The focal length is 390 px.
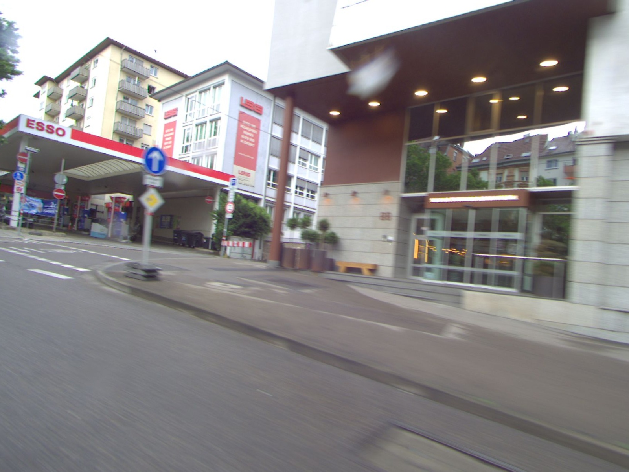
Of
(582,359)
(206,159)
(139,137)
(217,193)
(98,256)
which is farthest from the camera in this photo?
(139,137)

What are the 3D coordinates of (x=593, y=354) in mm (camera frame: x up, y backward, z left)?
(-1980, -6576, -4830)

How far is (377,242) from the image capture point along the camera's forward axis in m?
15.2

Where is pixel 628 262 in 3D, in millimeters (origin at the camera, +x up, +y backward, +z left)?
(-574, -8593, -7073)

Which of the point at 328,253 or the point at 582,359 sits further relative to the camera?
the point at 328,253

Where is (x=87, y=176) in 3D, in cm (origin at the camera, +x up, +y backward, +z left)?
(583, -4008, 2315)

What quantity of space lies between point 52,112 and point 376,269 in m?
71.2

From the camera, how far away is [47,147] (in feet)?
85.9

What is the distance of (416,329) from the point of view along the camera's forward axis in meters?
7.03

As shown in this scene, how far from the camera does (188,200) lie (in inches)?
1505

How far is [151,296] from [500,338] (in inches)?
257

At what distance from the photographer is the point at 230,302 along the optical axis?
7.28 metres

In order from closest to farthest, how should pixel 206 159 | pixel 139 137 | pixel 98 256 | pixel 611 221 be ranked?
pixel 611 221 < pixel 98 256 < pixel 206 159 < pixel 139 137

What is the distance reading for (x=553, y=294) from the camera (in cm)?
939

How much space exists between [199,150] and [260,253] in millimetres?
11463

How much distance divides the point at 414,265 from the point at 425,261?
72.0 inches

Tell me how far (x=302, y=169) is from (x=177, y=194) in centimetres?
1360

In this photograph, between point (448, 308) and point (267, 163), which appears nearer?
point (448, 308)

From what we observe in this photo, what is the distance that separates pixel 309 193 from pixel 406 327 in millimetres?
38292

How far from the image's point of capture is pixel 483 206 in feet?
40.5

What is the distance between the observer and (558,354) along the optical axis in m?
6.36

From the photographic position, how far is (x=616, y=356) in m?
6.54
